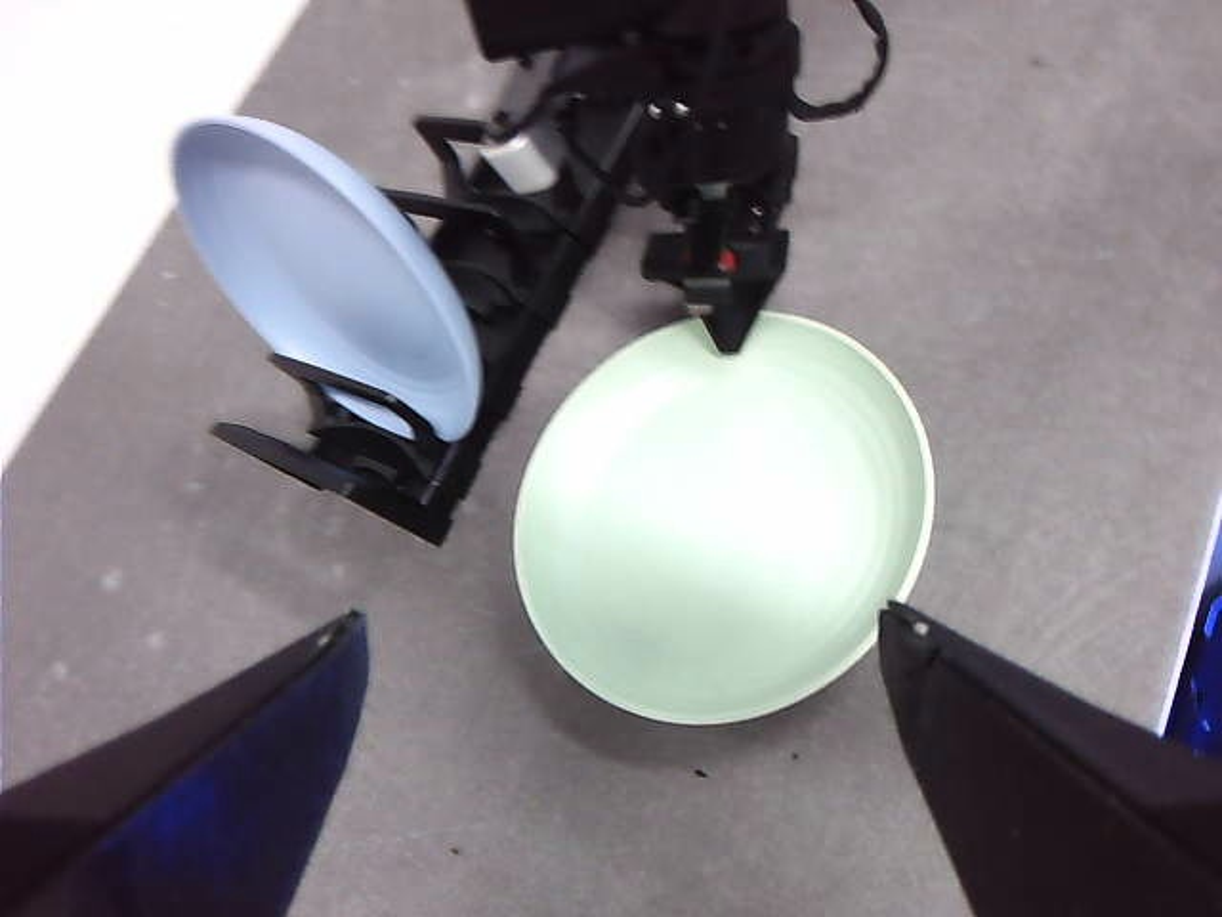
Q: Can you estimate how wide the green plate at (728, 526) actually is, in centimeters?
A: 20.0 centimeters.
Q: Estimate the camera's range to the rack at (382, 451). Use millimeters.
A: 499 millimeters.
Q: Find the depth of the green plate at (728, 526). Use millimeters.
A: 415 millimeters.
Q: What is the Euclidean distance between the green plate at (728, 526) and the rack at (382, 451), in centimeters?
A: 21.0 centimeters.
